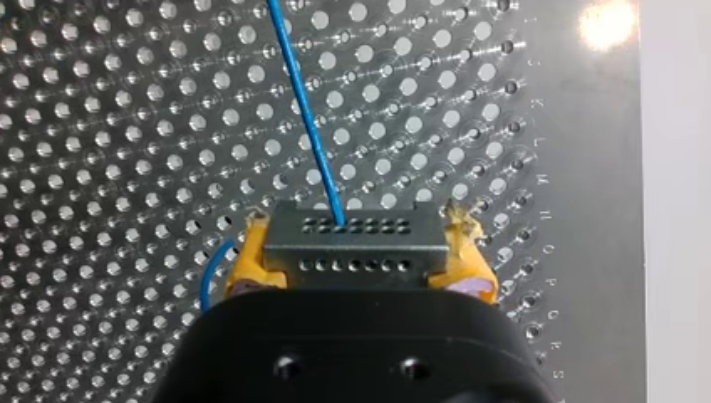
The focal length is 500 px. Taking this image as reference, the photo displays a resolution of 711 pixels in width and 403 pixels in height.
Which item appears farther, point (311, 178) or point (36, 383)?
point (36, 383)

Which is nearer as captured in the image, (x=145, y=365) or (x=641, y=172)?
(x=641, y=172)

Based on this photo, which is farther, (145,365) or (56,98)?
(145,365)

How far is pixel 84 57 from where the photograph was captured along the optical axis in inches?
11.83

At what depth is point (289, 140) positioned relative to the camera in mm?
317

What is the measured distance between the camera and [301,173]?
0.322 m

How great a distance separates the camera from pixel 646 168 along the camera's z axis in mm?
315

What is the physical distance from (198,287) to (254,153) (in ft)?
0.321

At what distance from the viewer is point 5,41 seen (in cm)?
29.8

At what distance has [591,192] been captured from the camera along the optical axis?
0.993 feet

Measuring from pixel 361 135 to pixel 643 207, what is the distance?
17.4cm

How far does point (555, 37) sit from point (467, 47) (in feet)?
0.158

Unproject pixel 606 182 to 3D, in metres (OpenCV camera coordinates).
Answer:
(0.147, -0.020, 0.300)

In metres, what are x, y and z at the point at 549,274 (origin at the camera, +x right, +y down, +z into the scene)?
(0.121, 0.037, 0.320)

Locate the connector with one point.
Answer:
[352, 251]

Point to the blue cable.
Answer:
(306, 118)

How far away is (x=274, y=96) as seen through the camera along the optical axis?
1.015ft

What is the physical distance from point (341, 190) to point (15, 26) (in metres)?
0.214

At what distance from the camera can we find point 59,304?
13.74 inches

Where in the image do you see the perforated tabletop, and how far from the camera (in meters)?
[108,126], 0.312 meters
